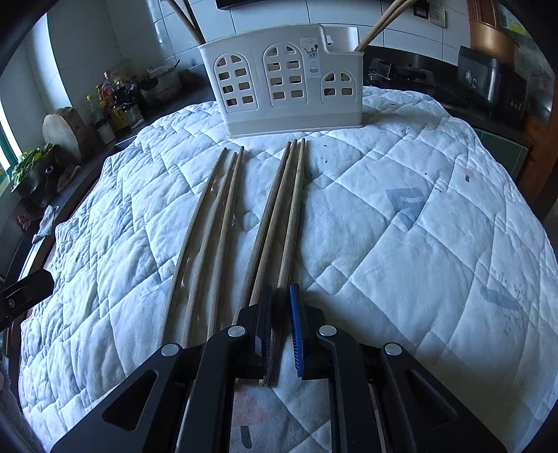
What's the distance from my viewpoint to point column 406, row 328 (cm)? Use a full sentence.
In this image, the depth of point column 406, row 328 is roughly 10.0 cm.
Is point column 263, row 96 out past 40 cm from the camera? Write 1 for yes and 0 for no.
0
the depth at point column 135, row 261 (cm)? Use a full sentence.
The z-distance from the camera to point column 135, row 261 is 16.1 cm.
